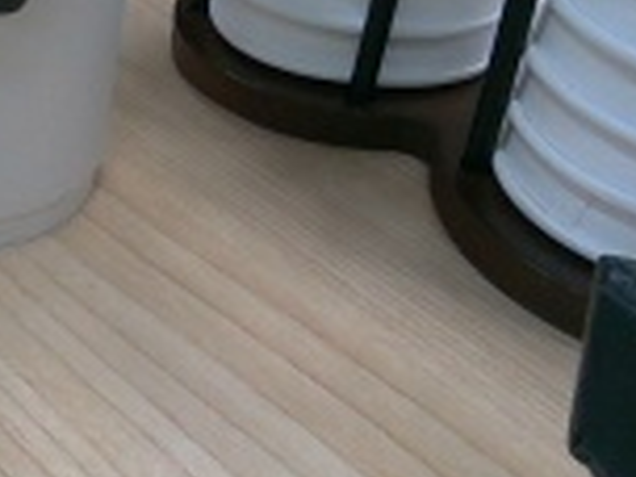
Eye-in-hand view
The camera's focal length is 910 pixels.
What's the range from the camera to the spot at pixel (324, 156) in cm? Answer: Roughly 24.6 cm from the viewpoint.
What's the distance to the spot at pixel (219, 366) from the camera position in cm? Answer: Looks like 18.2 cm.
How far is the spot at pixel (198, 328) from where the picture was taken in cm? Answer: Its depth is about 18.9 cm.
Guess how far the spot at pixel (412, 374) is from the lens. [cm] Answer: Estimated at 19.0 cm.
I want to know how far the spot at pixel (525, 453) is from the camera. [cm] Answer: Close to 17.9 cm.
